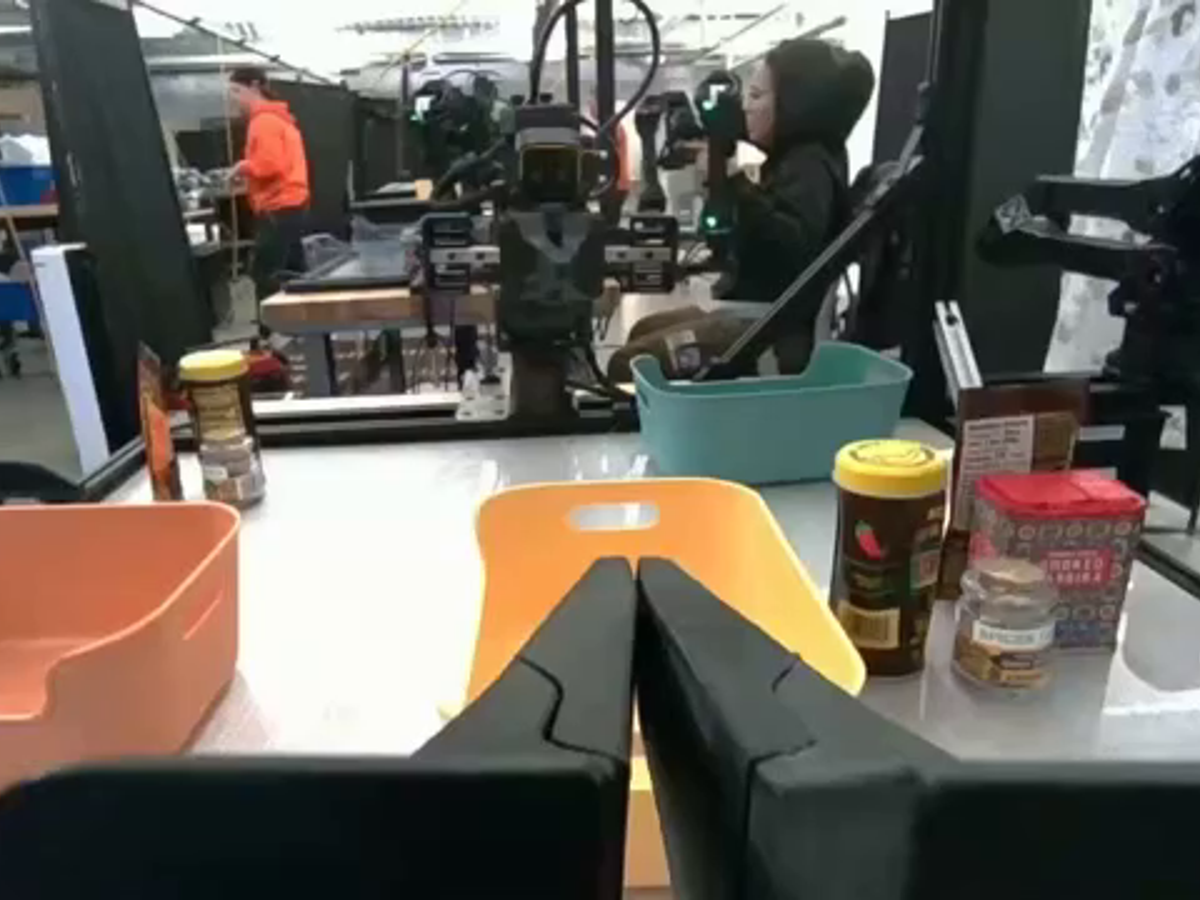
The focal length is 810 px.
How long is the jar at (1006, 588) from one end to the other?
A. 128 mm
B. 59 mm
B. 59 mm
